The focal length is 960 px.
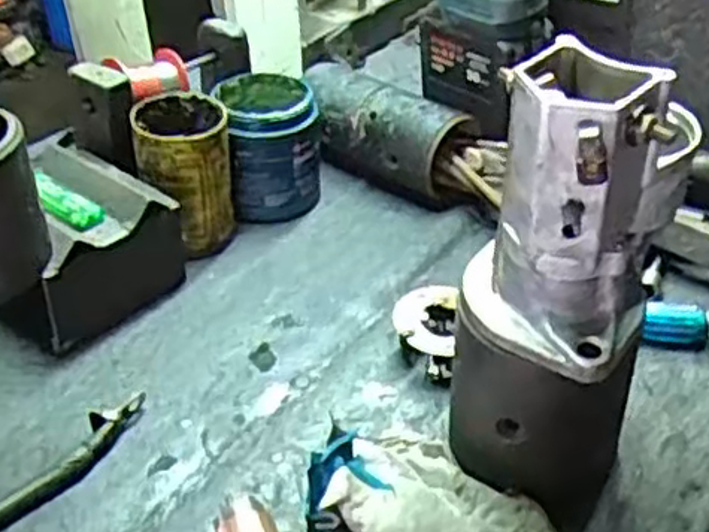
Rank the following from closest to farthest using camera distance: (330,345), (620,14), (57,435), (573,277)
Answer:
1. (573,277)
2. (57,435)
3. (330,345)
4. (620,14)

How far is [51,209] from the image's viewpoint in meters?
0.724

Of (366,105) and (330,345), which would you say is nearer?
(330,345)

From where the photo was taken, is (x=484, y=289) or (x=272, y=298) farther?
(x=272, y=298)

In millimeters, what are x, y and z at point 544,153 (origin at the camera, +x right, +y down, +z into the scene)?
(94, -56, 473)

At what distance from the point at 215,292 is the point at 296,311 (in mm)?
67

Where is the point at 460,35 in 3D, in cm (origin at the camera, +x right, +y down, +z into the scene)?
(9.7, -21.1, 87.6)

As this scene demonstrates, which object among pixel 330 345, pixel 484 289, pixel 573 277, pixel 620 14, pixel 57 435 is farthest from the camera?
pixel 620 14

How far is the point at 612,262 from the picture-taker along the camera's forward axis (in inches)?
20.24

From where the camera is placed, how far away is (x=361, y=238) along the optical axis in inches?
32.43

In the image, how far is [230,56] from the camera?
0.854 m

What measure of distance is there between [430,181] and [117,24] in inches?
28.33

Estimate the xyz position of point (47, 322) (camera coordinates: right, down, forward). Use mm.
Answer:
(-222, 40, 725)

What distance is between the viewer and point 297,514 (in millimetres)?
601

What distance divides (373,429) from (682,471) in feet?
0.674

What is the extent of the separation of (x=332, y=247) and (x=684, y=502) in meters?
0.363

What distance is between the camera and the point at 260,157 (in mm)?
813

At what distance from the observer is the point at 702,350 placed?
0.692 metres

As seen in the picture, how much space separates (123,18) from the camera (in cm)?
138.8

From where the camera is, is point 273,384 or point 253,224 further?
point 253,224

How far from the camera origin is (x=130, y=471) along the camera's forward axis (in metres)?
0.626

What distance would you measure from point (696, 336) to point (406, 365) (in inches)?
8.46

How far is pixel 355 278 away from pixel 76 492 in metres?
0.272
